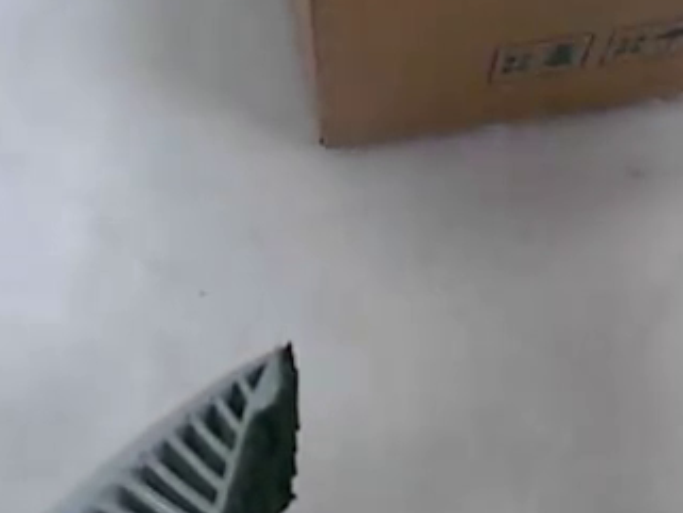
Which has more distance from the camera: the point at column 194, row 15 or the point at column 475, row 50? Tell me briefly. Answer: The point at column 194, row 15 is the more distant one.
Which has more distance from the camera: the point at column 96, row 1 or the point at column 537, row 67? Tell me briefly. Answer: The point at column 96, row 1 is the more distant one.
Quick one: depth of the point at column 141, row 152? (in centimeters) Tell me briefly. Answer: I'd say 19.4 cm.
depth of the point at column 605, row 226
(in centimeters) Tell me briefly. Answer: Around 18.7 cm.
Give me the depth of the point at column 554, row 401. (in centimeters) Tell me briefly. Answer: Around 17.7 cm.
